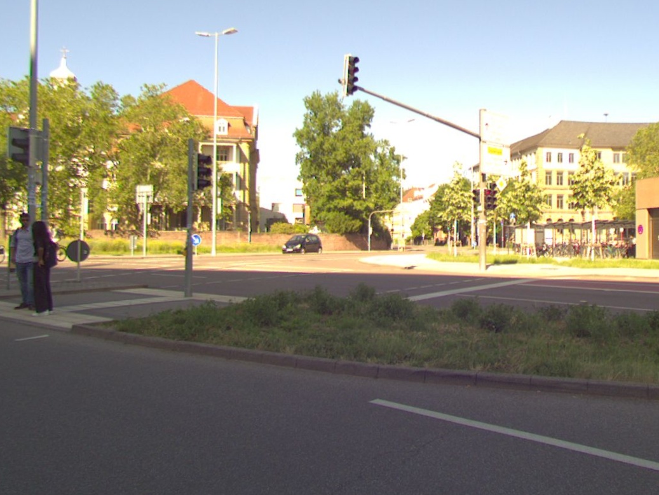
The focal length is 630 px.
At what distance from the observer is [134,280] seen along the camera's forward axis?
69.9ft

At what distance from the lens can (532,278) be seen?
1977 cm

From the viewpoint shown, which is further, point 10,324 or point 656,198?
point 656,198

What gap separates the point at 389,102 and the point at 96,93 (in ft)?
217

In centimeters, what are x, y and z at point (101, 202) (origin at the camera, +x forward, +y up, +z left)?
(7353, 491, 2418)

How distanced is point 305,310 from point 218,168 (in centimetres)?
7071

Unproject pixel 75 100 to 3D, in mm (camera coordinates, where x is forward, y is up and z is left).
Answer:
(74496, 15880, 27338)

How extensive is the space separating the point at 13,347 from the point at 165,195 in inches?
2654

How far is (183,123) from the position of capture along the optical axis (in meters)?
76.4

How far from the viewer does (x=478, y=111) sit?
2397 cm

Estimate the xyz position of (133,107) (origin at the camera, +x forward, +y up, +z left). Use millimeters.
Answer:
(77331, 15773, 22164)

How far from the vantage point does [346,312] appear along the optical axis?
10.2 m

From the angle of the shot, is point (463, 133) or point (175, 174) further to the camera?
point (175, 174)

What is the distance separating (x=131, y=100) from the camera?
7845 cm

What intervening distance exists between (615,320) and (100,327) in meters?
7.19

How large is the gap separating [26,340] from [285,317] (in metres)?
3.50

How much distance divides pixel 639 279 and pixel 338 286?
9637mm

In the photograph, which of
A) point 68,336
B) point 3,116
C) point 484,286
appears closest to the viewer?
point 68,336

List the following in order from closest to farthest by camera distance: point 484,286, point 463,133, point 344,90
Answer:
point 484,286
point 344,90
point 463,133

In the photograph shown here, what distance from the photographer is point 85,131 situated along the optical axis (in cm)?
7304

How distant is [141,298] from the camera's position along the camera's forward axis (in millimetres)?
15282

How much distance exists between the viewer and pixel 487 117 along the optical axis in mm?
23910
